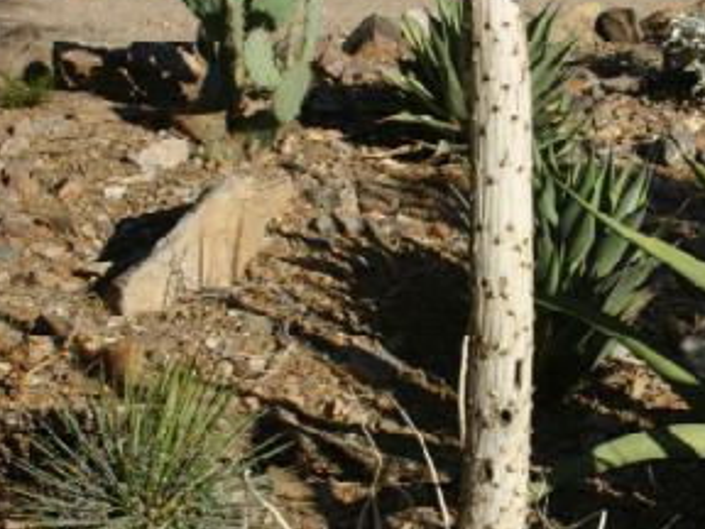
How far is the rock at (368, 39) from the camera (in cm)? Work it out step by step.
Opposite edges: (341, 41), (402, 41)
Real span ≈ 27.3 cm
Apparent span = 402 - 341 = 61 px
Focal length ≈ 2010 px
Depth = focal length × real span / apparent span = 2010 × 27.3 / 61 = 899.6 cm
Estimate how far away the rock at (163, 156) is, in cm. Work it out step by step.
Opposite edges: (131, 167), (188, 143)
Real span ≈ 23.2 cm
Apparent span = √((188 - 131)² + (167 - 143)²) = 62 px
Depth = focal length × real span / apparent span = 2010 × 23.2 / 62 = 752.1 cm
